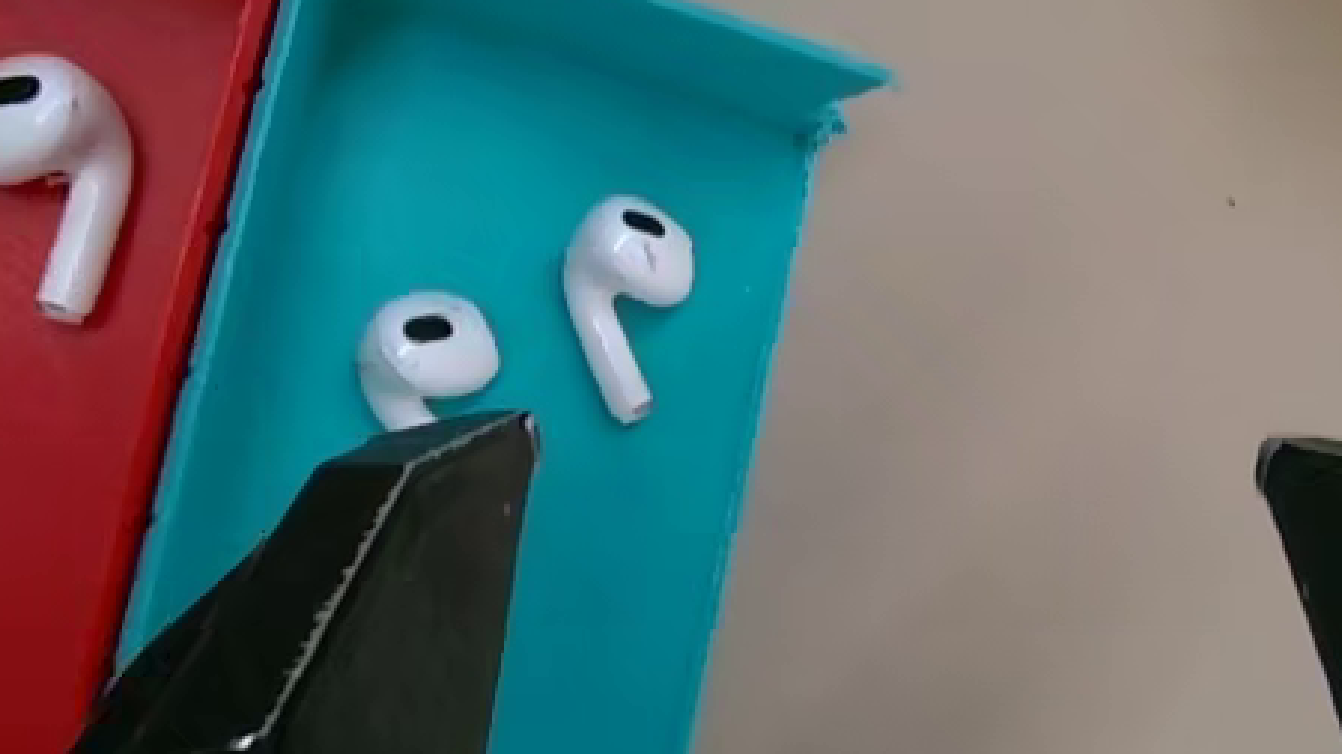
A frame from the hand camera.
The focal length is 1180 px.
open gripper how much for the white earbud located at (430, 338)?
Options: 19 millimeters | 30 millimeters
19 millimeters
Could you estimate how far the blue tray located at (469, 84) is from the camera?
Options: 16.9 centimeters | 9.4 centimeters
16.9 centimeters
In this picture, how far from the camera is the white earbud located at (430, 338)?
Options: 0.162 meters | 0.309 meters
0.162 meters
